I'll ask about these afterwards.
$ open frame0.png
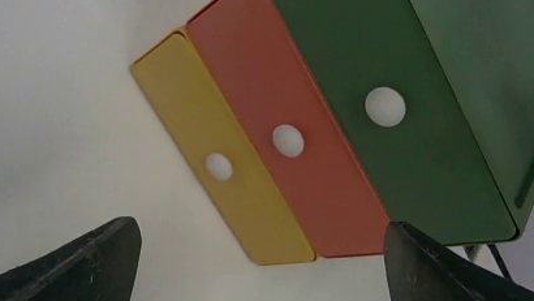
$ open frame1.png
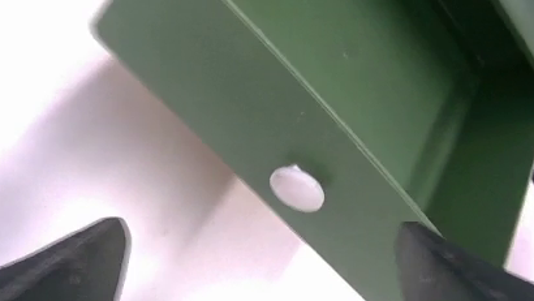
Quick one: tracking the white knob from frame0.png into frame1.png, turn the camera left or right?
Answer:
left
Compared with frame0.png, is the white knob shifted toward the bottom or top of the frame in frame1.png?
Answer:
bottom
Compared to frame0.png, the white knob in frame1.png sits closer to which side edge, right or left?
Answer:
left
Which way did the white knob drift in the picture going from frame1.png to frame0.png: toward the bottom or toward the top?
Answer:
toward the top
